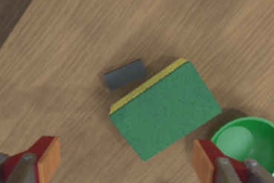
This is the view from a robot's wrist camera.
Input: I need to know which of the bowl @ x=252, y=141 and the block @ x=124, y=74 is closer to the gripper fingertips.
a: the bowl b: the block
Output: b: the block
